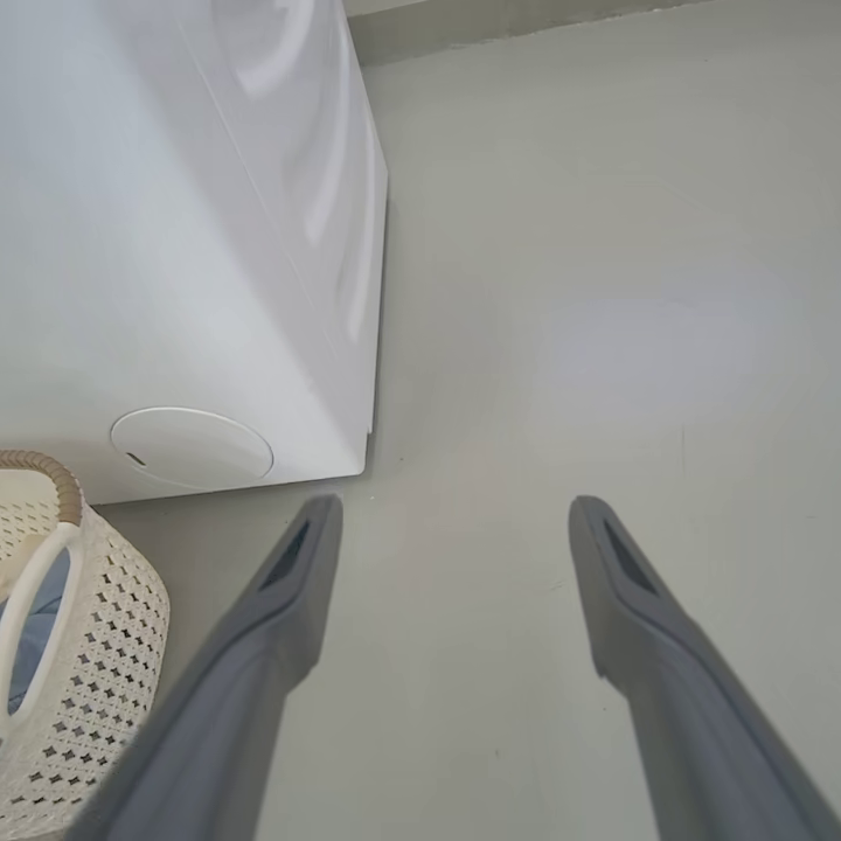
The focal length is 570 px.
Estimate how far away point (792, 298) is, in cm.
43.2
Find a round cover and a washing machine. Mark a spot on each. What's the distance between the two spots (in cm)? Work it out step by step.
Round cover: at (190, 447), depth ≈ 37.2 cm
Washing machine: at (99, 233), depth ≈ 23.8 cm
Difference in the image plane ≈ 9.9 cm
Depth difference = 37.2 − 23.8 = 13.4 cm
Straight-line distance = √(difference in the image plane² + depth difference²) = √(9.9² + 13.4²) = 16.7 cm
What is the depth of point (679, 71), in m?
0.638
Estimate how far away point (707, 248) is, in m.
0.480
